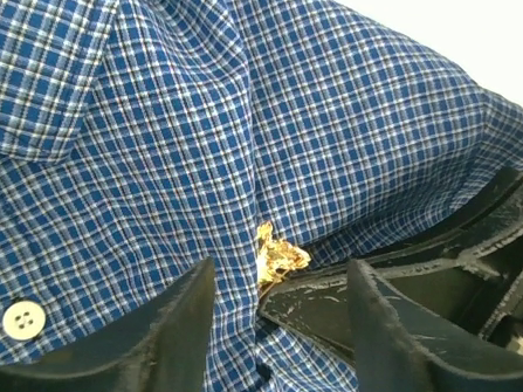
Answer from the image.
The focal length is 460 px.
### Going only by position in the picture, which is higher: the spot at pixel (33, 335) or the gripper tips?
the gripper tips

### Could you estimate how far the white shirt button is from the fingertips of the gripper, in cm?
8.9 cm

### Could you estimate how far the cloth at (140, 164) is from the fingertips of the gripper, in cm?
6.3 cm

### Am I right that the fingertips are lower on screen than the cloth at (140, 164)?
yes

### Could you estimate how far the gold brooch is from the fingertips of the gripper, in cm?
3.9 cm

